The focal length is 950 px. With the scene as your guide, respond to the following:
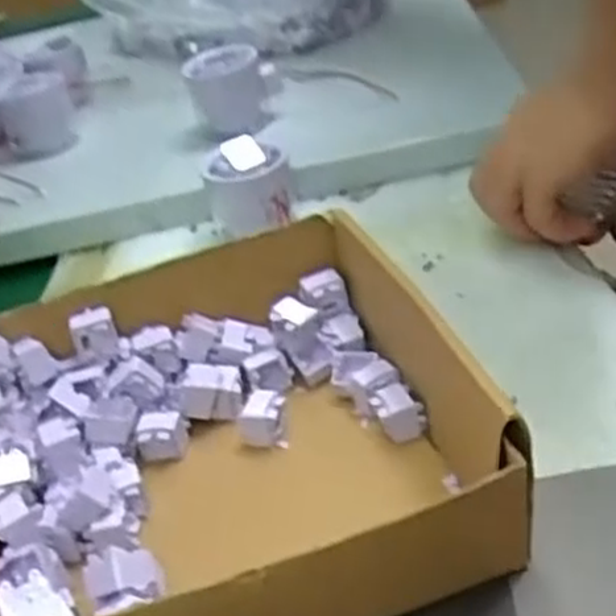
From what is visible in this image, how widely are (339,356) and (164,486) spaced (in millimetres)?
104

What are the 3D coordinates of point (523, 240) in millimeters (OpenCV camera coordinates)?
(122, -38, 537)

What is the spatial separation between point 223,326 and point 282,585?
0.626ft

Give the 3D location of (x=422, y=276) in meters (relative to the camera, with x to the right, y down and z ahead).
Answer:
(0.066, -0.018, 0.545)

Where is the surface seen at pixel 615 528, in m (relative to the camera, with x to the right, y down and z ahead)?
(0.122, 0.087, 0.375)

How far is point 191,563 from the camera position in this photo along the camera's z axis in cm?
41.4

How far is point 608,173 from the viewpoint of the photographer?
0.511m

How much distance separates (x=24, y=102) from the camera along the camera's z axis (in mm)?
747

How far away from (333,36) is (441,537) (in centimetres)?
60.9

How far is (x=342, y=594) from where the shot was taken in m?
0.322

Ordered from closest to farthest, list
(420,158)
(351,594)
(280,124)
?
(351,594), (420,158), (280,124)

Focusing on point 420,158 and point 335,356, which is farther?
point 420,158

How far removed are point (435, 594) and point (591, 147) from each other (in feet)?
0.839

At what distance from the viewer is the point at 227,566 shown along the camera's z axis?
1.343 feet

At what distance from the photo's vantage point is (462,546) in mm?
330

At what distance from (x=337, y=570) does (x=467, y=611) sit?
0.063m

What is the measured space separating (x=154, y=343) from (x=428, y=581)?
0.200 m

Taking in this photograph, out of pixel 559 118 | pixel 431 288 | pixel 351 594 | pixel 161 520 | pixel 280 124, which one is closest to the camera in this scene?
pixel 351 594

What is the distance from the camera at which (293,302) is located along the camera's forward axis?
0.467 metres

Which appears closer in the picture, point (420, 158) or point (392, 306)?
point (392, 306)

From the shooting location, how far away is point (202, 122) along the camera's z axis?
718 millimetres

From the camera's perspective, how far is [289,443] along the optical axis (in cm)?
44.0
